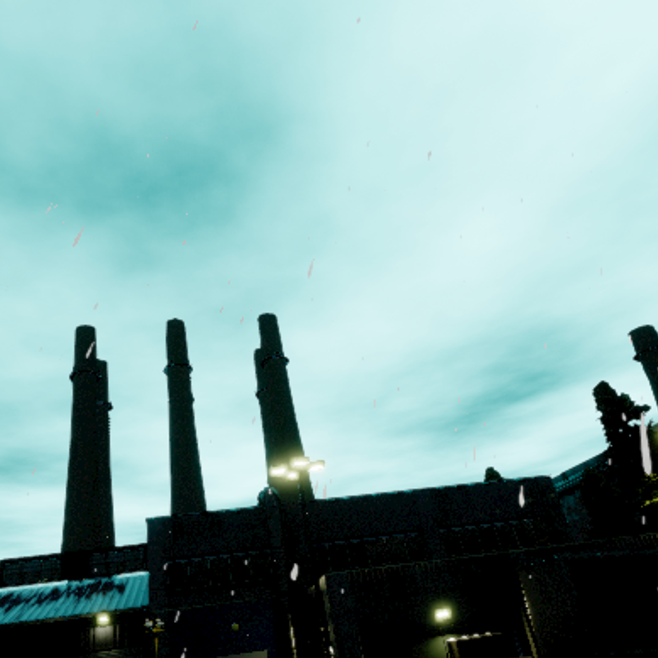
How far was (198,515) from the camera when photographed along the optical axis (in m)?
29.7

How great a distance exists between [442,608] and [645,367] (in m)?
49.0

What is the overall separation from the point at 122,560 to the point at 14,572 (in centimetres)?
771

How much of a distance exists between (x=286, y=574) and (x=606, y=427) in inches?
799

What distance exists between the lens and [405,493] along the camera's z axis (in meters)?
33.1

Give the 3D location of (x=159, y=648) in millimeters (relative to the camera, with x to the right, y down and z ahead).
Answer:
(-8836, 16779, 25448)

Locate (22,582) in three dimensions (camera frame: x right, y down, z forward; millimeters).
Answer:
(-22011, 18430, 34224)

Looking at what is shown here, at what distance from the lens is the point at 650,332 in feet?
207

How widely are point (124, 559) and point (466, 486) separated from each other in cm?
2456

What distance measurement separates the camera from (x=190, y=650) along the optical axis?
25.9m

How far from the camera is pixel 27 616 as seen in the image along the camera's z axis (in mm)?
26500

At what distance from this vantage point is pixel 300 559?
29.5 m

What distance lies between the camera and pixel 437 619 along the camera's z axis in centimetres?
2209

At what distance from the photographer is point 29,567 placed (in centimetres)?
3486

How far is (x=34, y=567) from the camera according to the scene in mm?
34940

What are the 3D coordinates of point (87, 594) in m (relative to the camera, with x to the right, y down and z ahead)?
(-14.96, 16.57, 29.89)
